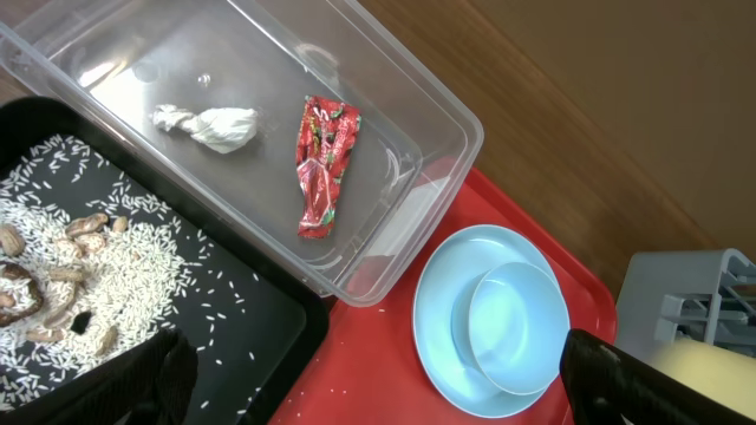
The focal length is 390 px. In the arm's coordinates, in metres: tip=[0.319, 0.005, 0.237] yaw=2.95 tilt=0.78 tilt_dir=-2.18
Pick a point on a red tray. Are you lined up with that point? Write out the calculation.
Red tray: pixel (363, 384)
Spot straight below the gripper: (265, 319)
Gap right in the image ≈ 0.086 m
Gap up in the image ≈ -0.056 m
Image right, in the arm's axes = (cos(yaw), sin(yaw)) = (cos(2.95), sin(2.95)) = (-0.982, 0.190)
Image up, in the arm's axes = (-sin(yaw), cos(yaw)) = (-0.190, -0.982)
Move = gap right · image right + gap up · image up = 0.086 · (-0.982, 0.190) + (-0.056) · (-0.190, -0.982) = (-0.074, 0.071) m
Target = tip + move = (0.319, 0.005) + (-0.074, 0.071) = (0.245, 0.076) m
Length of the move = √((-0.074)² + 0.071²) = 0.103 m
Lined up (within 0.02 m)? 0.103 ≥ 0.02, so no
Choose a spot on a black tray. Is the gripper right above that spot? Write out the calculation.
Black tray: pixel (279, 329)
Spot straight below the gripper: (265, 319)
Gap right in the image ≈ 0.011 m
Gap up in the image ≈ -0.008 m
Image right, in the arm's axes = (cos(yaw), sin(yaw)) = (cos(2.95), sin(2.95)) = (-0.982, 0.190)
Image up, in the arm's axes = (-sin(yaw), cos(yaw)) = (-0.190, -0.982)
Move = gap right · image right + gap up · image up = 0.011 · (-0.982, 0.190) + (-0.008) · (-0.190, -0.982) = (-0.009, 0.010) m
Target = tip + move = (0.319, 0.005) + (-0.009, 0.010) = (0.310, 0.015) m
Length of the move = √((-0.009)² + 0.010²) = 0.013 m
Lined up (within 0.02 m)? 0.013 < 0.02, so yes
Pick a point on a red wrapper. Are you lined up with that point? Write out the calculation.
Red wrapper: pixel (328, 128)
Spot straight below the gripper: (265, 319)
Gap right in the image ≈ 0.043 m
Gap up in the image ≈ 0.174 m
Image right, in the arm's axes = (cos(yaw), sin(yaw)) = (cos(2.95), sin(2.95)) = (-0.982, 0.190)
Image up, in the arm's axes = (-sin(yaw), cos(yaw)) = (-0.190, -0.982)
Move = gap right · image right + gap up · image up = 0.043 · (-0.982, 0.190) + 0.174 · (-0.190, -0.982) = (-0.075, -0.163) m
Target = tip + move = (0.319, 0.005) + (-0.075, -0.163) = (0.244, -0.158) m
Length of the move = √((-0.075)² + (-0.163)²) = 0.179 m
Lined up (within 0.02 m)? 0.179 ≥ 0.02, so no
